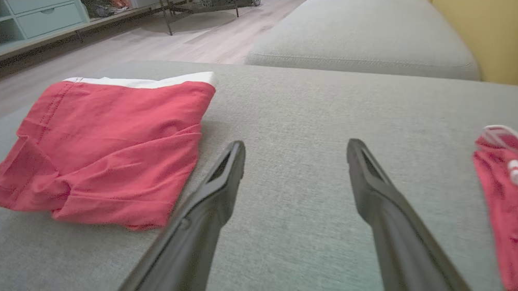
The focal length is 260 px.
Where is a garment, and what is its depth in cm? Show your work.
Pixel: (100, 147)
Edge pixels: (17, 131), (198, 154)
Size in pixels = √((198 − 17)² + (154 − 131)²) = 182 px
Real size ≈ 16.0 cm
Distance from the camera = focal length × real size ÷ size in pixels = 260 × 16.0 ÷ 182 = 22.9 cm
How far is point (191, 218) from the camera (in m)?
0.07
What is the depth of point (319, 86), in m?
0.37
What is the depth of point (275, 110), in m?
0.31
